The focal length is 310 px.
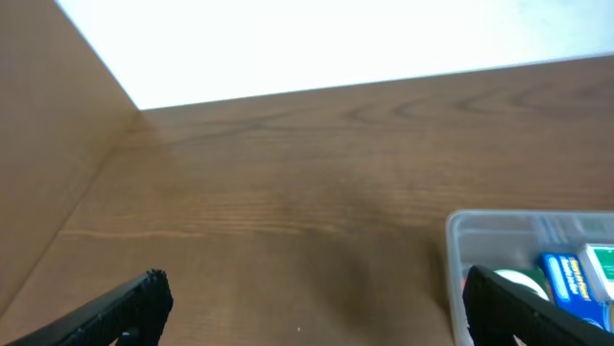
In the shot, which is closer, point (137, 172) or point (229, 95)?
point (137, 172)

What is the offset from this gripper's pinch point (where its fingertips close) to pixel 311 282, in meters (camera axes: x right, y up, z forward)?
(0.003, -0.107, 0.309)

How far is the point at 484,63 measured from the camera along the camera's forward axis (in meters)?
0.59

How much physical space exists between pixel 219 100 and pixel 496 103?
561 mm

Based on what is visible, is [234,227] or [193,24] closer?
[234,227]

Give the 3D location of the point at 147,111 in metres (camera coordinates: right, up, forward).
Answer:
(-0.391, 0.148, 0.745)

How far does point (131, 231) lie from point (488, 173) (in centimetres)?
57.3

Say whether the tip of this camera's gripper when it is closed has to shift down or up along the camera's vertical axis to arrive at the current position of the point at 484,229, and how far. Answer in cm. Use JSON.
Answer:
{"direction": "down", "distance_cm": 2.5}

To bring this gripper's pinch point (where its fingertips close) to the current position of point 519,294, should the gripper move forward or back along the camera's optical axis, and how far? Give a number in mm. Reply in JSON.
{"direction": "back", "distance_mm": 22}

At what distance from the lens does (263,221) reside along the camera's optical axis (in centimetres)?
47.9

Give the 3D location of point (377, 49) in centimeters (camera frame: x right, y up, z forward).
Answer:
(12.7, 23.4, 58.6)

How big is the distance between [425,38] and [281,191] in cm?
37.9

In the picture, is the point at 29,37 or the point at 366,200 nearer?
the point at 366,200

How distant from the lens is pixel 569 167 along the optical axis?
0.43m

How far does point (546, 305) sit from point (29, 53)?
72.9 centimetres

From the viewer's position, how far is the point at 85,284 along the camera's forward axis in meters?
0.47

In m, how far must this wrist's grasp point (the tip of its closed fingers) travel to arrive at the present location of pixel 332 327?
0.31

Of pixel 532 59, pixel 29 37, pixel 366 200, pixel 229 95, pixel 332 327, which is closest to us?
pixel 332 327

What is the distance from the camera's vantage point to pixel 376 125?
1.840 feet

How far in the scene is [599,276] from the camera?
11.69 inches

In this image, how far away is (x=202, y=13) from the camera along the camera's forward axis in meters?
0.57

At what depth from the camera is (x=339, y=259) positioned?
417mm

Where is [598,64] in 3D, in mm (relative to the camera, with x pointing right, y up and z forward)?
(512, 193, 548)

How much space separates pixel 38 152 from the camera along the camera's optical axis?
528mm

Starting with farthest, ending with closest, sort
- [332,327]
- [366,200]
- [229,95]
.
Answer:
[229,95] > [366,200] > [332,327]

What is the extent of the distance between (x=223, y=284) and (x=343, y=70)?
452 mm

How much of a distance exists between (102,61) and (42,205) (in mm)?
322
